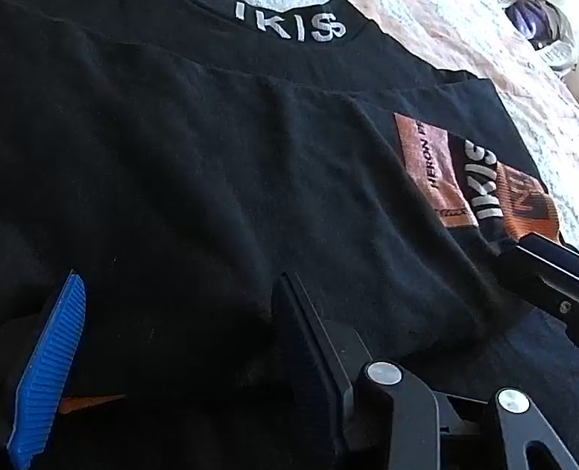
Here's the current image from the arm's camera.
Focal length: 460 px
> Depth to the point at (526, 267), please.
Close to 7.1 inches.
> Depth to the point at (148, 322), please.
Close to 4.4 inches.
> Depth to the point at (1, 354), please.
Close to 2.9 inches.
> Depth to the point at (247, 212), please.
Close to 5.9 inches.
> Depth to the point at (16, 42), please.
Close to 5.2 inches.
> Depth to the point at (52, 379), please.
Close to 3.2 inches.
